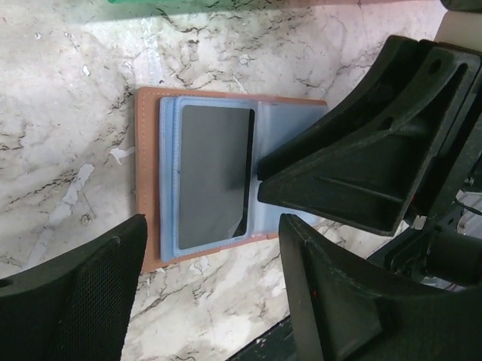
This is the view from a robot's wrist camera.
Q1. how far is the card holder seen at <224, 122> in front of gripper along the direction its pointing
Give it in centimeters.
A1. 7.6cm

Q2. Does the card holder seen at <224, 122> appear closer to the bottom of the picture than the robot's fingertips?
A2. no

